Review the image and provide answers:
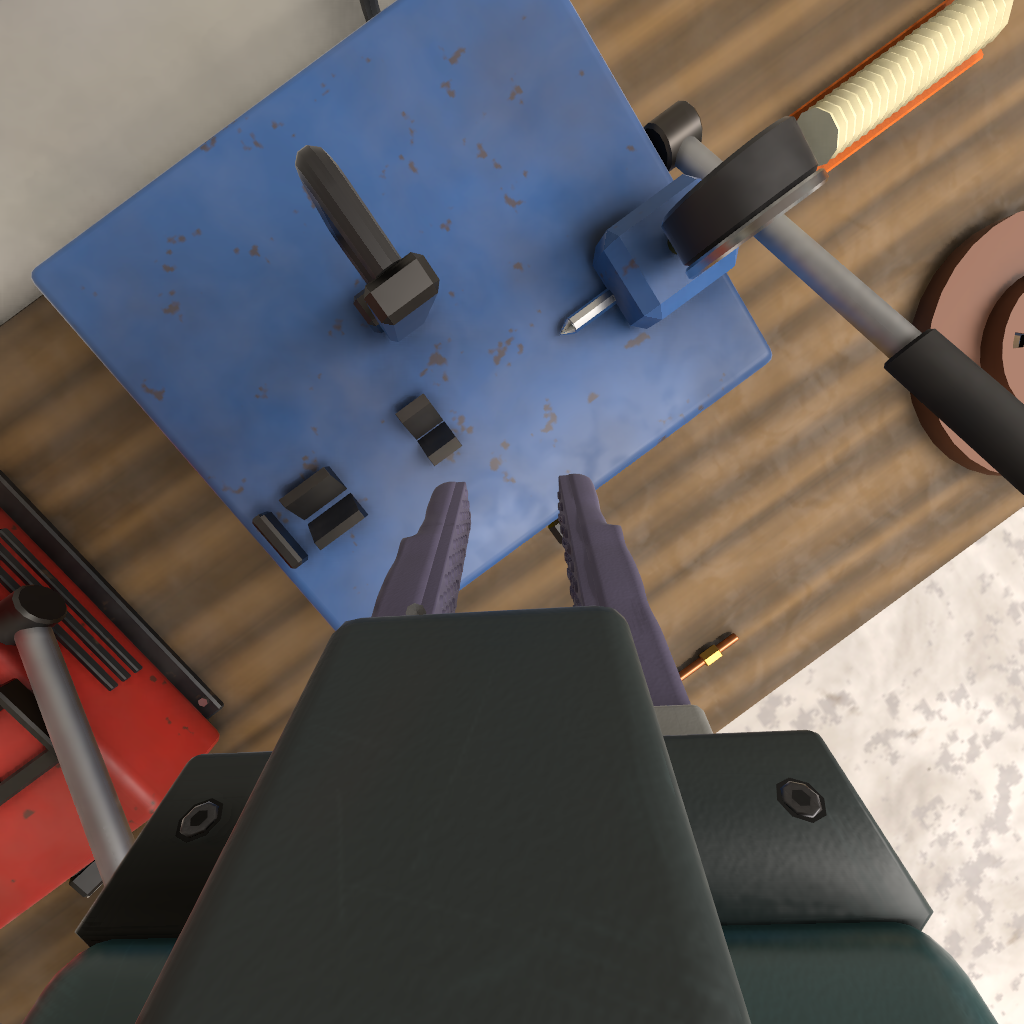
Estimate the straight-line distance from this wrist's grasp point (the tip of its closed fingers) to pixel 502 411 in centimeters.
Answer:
16.1

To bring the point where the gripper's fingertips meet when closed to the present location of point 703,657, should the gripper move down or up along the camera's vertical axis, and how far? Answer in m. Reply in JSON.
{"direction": "down", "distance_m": 0.143}

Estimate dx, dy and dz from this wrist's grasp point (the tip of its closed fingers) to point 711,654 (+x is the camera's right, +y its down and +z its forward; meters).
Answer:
(0.189, 0.140, 0.287)

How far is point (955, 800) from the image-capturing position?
161.9 centimetres

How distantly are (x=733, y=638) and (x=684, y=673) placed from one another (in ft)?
0.188

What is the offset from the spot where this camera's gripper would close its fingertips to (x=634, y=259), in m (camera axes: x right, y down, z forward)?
(0.069, -0.139, 0.104)

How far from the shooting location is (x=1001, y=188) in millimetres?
433

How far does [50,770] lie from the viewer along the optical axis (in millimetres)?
319

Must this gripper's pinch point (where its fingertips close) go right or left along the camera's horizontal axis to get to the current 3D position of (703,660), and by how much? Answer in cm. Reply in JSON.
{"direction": "right", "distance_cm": 18.2}

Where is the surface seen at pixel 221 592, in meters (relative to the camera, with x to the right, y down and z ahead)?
(-0.249, 0.069, 0.412)

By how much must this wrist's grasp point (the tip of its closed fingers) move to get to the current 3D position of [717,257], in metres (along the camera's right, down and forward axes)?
(0.089, -0.107, 0.042)

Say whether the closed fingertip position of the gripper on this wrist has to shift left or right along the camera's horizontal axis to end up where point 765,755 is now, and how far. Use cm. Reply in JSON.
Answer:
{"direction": "right", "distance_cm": 2.9}

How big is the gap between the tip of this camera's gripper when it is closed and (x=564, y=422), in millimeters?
167

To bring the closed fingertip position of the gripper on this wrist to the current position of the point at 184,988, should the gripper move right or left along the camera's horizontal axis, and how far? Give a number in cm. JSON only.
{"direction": "left", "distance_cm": 1.8}

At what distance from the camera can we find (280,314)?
0.294 meters

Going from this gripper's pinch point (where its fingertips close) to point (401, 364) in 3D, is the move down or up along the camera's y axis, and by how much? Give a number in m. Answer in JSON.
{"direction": "up", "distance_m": 0.090}

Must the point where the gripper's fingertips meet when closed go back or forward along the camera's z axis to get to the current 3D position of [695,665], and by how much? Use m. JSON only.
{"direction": "forward", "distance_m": 0.290}

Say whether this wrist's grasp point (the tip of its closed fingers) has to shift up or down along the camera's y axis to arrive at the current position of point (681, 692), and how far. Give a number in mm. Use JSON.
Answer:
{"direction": "down", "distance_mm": 34}
